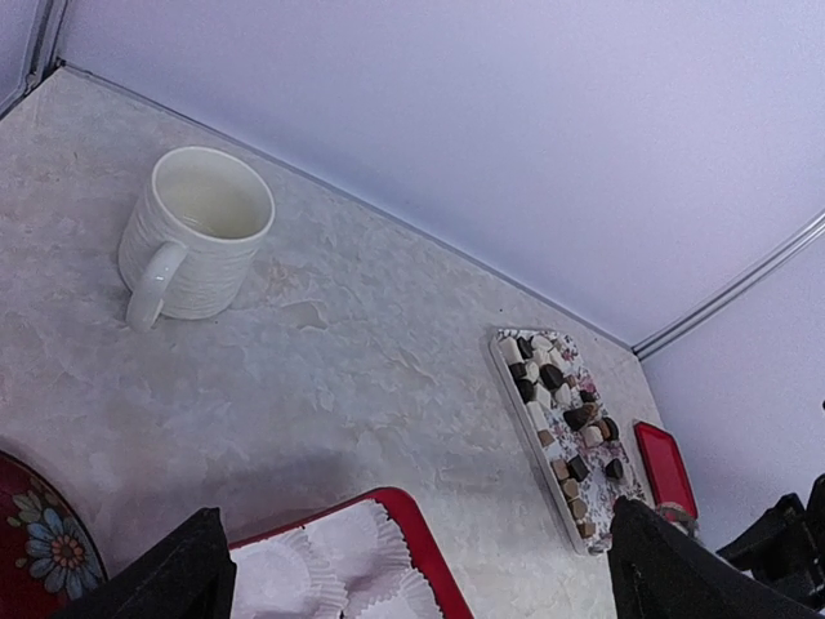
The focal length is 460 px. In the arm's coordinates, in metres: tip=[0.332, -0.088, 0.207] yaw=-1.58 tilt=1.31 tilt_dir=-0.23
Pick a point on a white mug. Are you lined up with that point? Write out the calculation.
White mug: pixel (187, 267)
Where the gripper would land if lowered straight down: (200, 594)
Gap right in the image ≈ -0.071 m
Gap up in the image ≈ 0.173 m
Image right, in the arm's axes = (cos(yaw), sin(yaw)) = (cos(-1.58), sin(-1.58)) = (-0.009, -1.000)
Image up, in the arm's axes = (-sin(yaw), cos(yaw)) = (1.000, -0.009)
Move = gap right · image right + gap up · image up = -0.071 · (-0.009, -1.000) + 0.173 · (1.000, -0.009) = (0.174, 0.069) m
Target = tip + move = (0.332, -0.088) + (0.174, 0.069) = (0.506, -0.019) m
Distance to move = √(0.174² + 0.069²) = 0.187 m
Lined up (within 0.02 m)? 0.187 ≥ 0.02, so no
